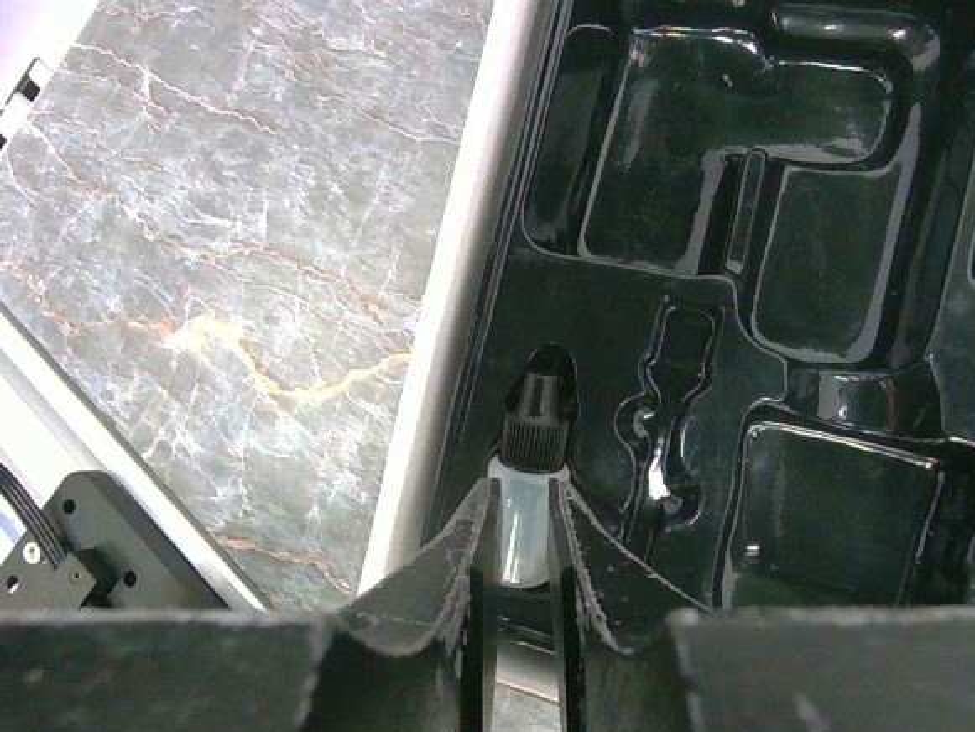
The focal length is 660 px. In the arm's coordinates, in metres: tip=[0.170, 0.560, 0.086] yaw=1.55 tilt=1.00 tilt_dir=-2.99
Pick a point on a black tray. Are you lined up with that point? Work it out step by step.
Black tray: pixel (839, 504)
Where the gripper would land if it went straight down: (539, 495)
Offset right in the picture: about 0.070 m
Offset up in the picture: about -0.003 m
Picture right, in the arm's axes = (cos(yaw), sin(yaw)) = (cos(1.55), sin(1.55)) = (0.021, 1.000)
Picture up, in the arm's axes = (-sin(yaw), cos(yaw)) = (-1.000, 0.021)
Move = offset right * picture right + offset up * picture up = 0.070 * (0.021, 1.000) + (-0.003) * (-1.000, 0.021) = (0.004, 0.070) m
Target = tip + move = (0.170, 0.560) + (0.004, 0.070) = (0.174, 0.630) m
Length of the move = sqrt(0.004^2 + 0.070^2) = 0.070 m
Lined up (within 0.02 m)? 0.070 >= 0.02, so no
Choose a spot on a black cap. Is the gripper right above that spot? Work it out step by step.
Black cap: pixel (534, 440)
Where the gripper would land if it went straight down: (539, 495)
Offset right in the picture: about 0.000 m
Offset up in the picture: about 0.013 m
Picture right, in the arm's axes = (cos(yaw), sin(yaw)) = (cos(1.55), sin(1.55)) = (0.021, 1.000)
Picture up, in the arm's axes = (-sin(yaw), cos(yaw)) = (-1.000, 0.021)
Move = offset right * picture right + offset up * picture up = 0.000 * (0.021, 1.000) + 0.013 * (-1.000, 0.021) = (-0.013, 0.000) m
Target = tip + move = (0.170, 0.560) + (-0.013, 0.000) = (0.157, 0.560) m
Length of the move = sqrt((-0.013)^2 + 0.000^2) = 0.013 m
Lined up (within 0.02 m)? 0.013 < 0.02, so yes
